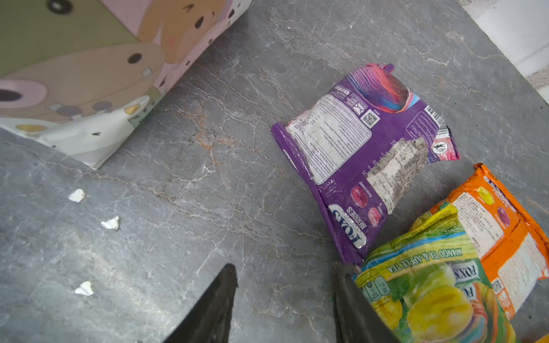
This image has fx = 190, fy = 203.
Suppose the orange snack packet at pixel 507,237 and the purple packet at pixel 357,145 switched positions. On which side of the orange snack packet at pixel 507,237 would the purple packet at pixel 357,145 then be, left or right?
Right.
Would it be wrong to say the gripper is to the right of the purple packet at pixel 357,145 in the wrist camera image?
Yes.
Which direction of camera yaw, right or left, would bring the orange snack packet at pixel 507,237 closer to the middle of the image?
Right.
